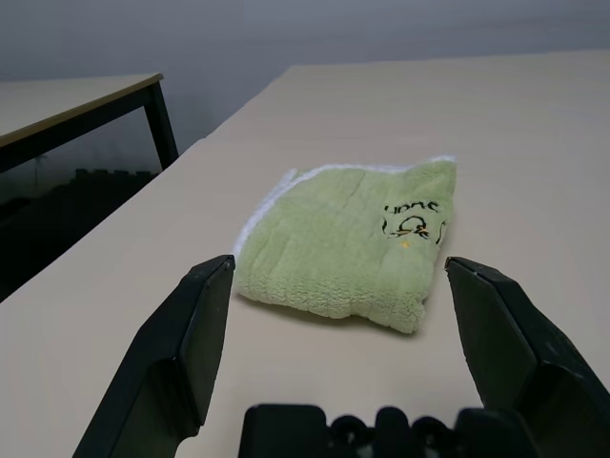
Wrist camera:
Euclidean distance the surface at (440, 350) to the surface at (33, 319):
11 in
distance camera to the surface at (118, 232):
14 in
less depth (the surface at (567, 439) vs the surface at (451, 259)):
the surface at (567, 439)
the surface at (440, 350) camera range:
8 in
